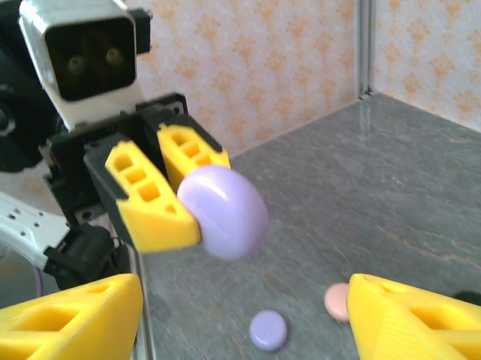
Lateral offset direction of the pink disc at <337, 301> relative to the TCP: left or right? Answer: The pink disc at <337, 301>? right.
How far in the gripper's pointing direction does the pink disc at <337, 301> lie beyond the fingertips? Answer: Approximately 0.202 m.
camera image wise should i go up or down to be aiming at the pink disc at <337, 301> Answer: Camera frame says down.
